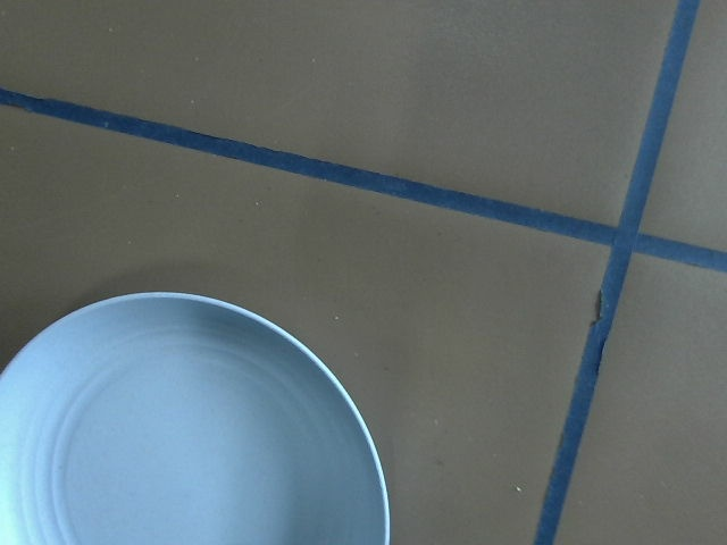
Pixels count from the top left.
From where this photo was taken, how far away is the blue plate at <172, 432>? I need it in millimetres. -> 292 millimetres.
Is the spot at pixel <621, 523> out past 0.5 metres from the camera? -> No.
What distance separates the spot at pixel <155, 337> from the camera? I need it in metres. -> 0.283 metres.
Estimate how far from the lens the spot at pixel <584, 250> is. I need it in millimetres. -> 272 millimetres.
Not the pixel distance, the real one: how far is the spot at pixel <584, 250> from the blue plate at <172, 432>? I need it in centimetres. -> 24.3 centimetres.
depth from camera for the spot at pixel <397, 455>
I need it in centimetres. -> 28.7 centimetres.
